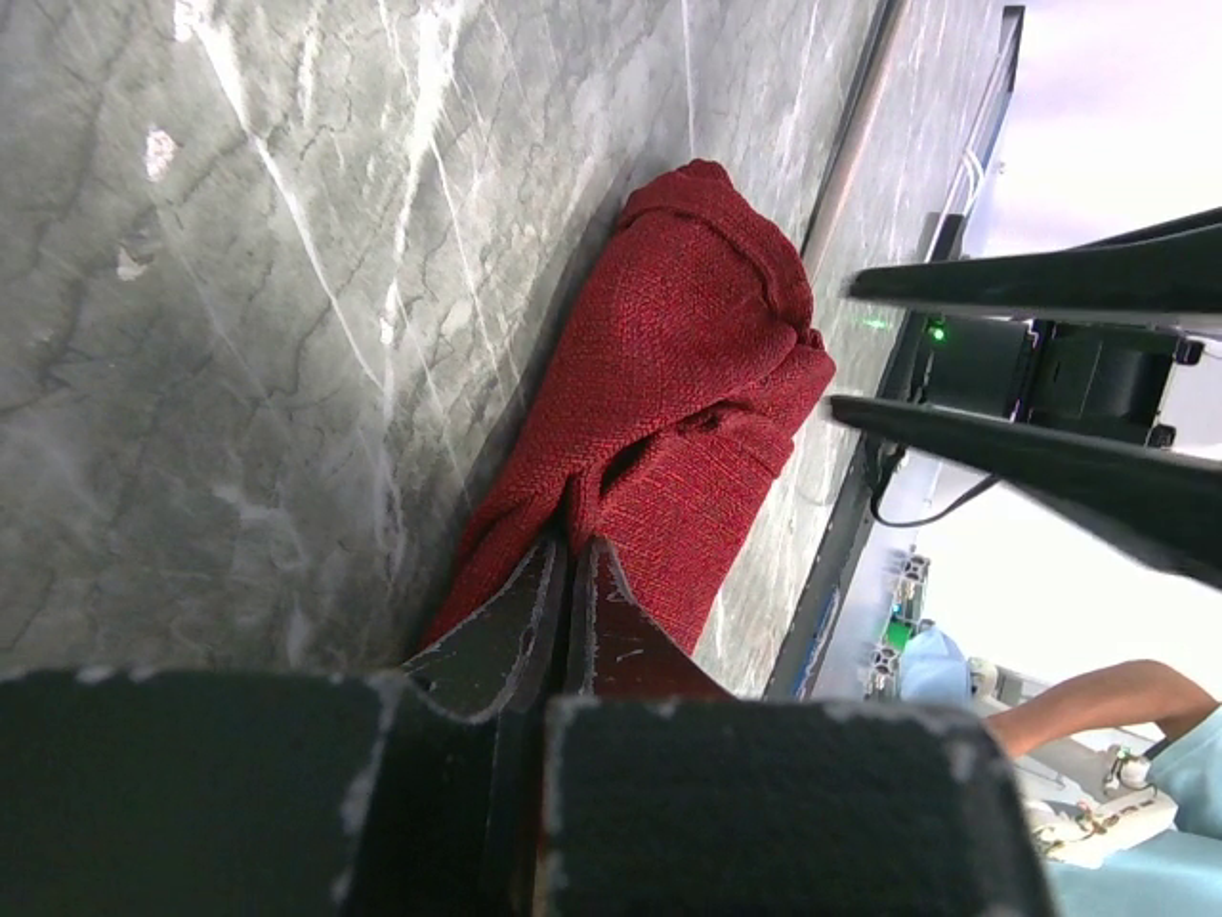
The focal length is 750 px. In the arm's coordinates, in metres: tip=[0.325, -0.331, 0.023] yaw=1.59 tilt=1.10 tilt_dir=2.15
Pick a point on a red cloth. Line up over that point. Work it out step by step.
Red cloth: at (690, 371)
Spot straight below the gripper: (532, 537)
Gap right in the image ~ 0.016 m
Gap up in the image ~ 0.036 m
Image right, in the arm's axes = (cos(yaw), sin(yaw)) = (cos(1.59), sin(1.59)) = (-0.019, 1.000)
Image up, in the arm's axes = (-sin(yaw), cos(yaw)) = (-1.000, -0.019)
Move = gap right * image right + gap up * image up = 0.016 * (-0.019, 1.000) + 0.036 * (-1.000, -0.019) = (-0.036, 0.015) m
New position = tip + move = (0.325, -0.331) + (-0.036, 0.015) = (0.289, -0.316) m
Length of the move = sqrt((-0.036)**2 + 0.015**2) = 0.039 m
Lined up before moving (within 0.02 m)? 0.039 >= 0.02, so no
